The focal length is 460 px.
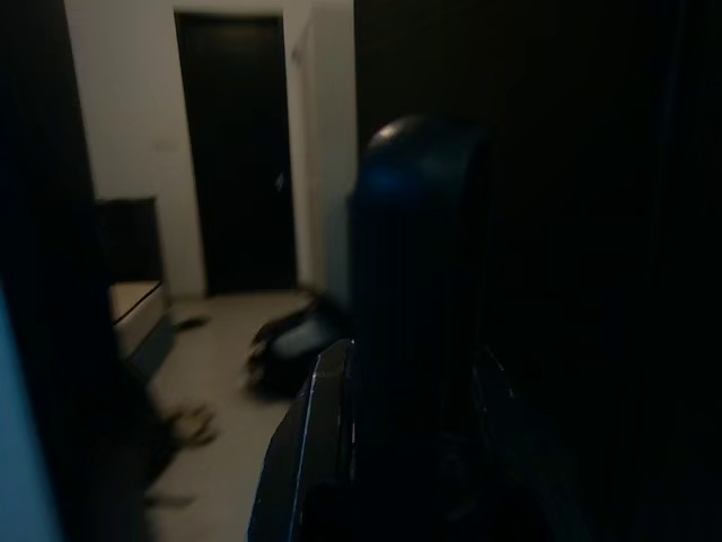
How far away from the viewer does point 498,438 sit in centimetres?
6.9

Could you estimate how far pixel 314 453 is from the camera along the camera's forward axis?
6.8 centimetres

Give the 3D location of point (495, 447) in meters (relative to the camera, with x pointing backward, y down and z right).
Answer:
(-0.068, 0.026, 0.020)

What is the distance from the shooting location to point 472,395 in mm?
71

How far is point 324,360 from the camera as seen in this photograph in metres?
0.08

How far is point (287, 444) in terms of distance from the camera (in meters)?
0.07

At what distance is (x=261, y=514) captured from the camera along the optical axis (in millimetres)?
63

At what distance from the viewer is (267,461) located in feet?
0.23

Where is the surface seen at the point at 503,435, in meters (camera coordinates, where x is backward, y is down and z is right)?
(-0.069, 0.025, 0.022)

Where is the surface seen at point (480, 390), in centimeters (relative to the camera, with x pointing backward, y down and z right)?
(-7.4, 2.0, 1.9)

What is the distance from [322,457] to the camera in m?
0.07

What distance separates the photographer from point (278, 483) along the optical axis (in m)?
0.07
